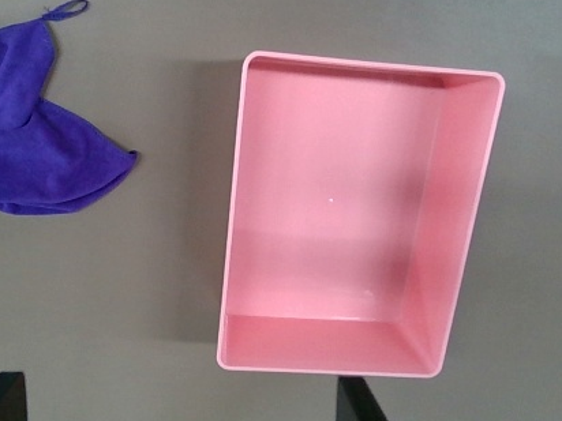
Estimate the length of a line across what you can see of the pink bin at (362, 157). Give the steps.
Real size ≈ 24.9 cm
Opposite edges: (231, 208), (471, 230)
Size in the image = √((471 − 231)² + (230 − 208)²) = 241 px
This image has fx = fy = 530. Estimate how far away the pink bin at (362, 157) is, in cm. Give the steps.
Depth = focal length × real size ÷ size in the image = 530 × 24.9 ÷ 241 = 54.8 cm
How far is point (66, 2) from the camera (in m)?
0.53
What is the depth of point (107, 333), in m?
0.64
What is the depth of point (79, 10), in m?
0.53
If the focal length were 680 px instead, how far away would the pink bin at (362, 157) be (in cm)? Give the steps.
Depth = focal length × real size ÷ size in the image = 680 × 24.9 ÷ 241 = 70.3 cm
